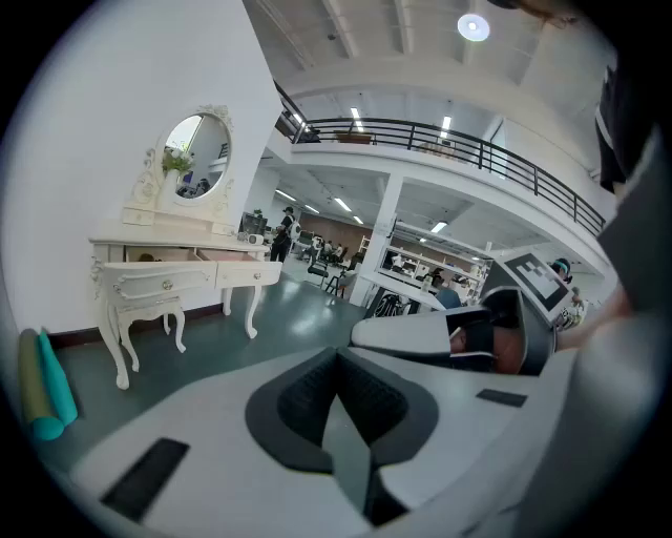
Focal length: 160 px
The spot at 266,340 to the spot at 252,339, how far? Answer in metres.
My estimate is 0.11 m.

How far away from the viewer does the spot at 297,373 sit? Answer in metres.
Roughly 0.07 m.

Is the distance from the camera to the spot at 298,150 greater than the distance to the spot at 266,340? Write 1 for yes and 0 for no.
1

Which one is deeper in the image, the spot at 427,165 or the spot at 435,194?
The spot at 435,194, it's more distant.

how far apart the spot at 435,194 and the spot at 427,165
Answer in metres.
About 0.97 m, straight-line.

